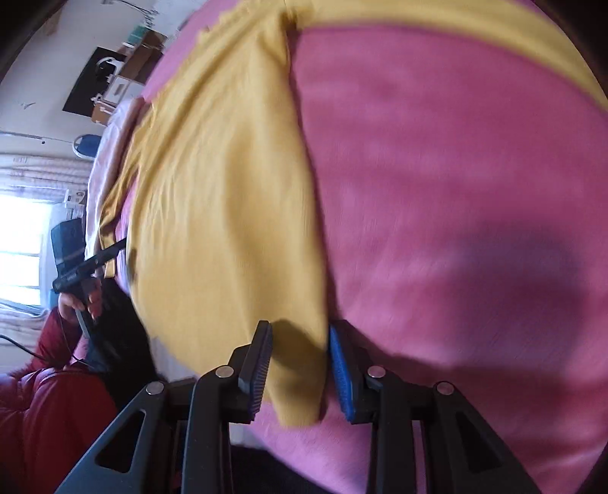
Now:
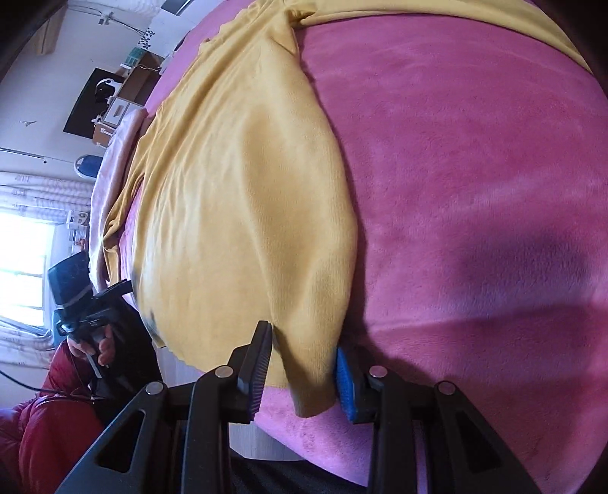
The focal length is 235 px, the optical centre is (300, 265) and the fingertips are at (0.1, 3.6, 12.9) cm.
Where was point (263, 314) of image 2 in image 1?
[239, 333]
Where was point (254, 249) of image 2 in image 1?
[234, 275]
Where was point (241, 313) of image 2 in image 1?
[220, 328]
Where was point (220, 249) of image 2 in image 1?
[205, 267]
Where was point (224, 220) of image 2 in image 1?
[208, 240]
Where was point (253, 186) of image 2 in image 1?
[234, 212]
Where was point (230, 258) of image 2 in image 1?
[213, 278]
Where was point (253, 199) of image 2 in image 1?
[234, 227]
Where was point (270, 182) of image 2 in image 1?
[249, 211]
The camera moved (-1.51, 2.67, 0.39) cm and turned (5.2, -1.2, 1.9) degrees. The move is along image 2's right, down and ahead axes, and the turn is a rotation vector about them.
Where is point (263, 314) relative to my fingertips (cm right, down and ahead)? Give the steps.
Match in image 1: (239, 333)
Lens distortion: too large to triangulate
Depth by eye ≈ 13.6 cm
Right of the camera = (x - centre x) * depth / focal length = (263 - 300) * 13.6 / 235 = -2.1 cm
Down from the camera = (y - centre y) * depth / focal length = (314 - 265) * 13.6 / 235 = 2.8 cm
Offset = (right, down, depth) - fingertips = (-2.1, 2.8, 13.6) - (0.1, 3.6, 12.9) = (-2.2, -0.8, 0.7) cm
If I closed now, would that point be between the fingertips? maybe
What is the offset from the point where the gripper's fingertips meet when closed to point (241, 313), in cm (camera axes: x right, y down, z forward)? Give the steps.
Match in image 1: (220, 328)
Lens distortion: small
With the camera's turn undone = (220, 328) rotated by (-5.2, 1.2, -1.9) degrees = (226, 354)
Disparity in y = 354 - 313 = 41 px
Pixels from centre = 354 - 265 = 89 px
Depth = (focal length * move down - pixels from centre * move ahead) / disparity = (235 * 2.67 - 89 * 0.39) / 41 = (627.45 - 34.71) / 41 = 592.74 / 41 = 14.5 cm
Right of the camera ≈ -3.8 cm
Down from the camera ≈ 3.0 cm
Offset = (right, down, depth) - fingertips = (-3.8, 3.0, 14.5) - (0.1, 3.6, 12.9) = (-3.9, -0.6, 1.6) cm
If I closed now, would that point be between the fingertips? no
